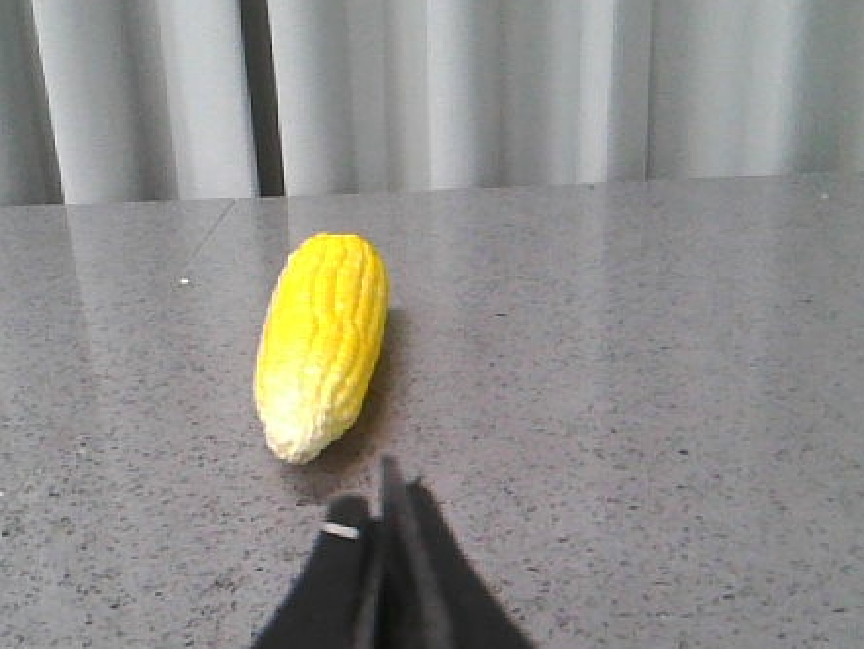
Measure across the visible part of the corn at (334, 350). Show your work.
Physical size: about 4.7 cm
Edges: (263, 333), (379, 362)
Size in pixels = sqrt((379 - 263)^2 + (362 - 333)^2) = 120 px
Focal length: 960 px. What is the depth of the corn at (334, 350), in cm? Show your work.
Depth = focal length * physical size / size in pixels = 960 * 4.7 / 120 = 37.6 cm
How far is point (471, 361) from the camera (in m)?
0.429
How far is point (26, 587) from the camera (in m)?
0.291
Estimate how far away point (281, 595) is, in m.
0.280
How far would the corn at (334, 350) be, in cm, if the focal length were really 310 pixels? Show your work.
Depth = focal length * physical size / size in pixels = 310 * 4.7 / 120 = 12.1 cm
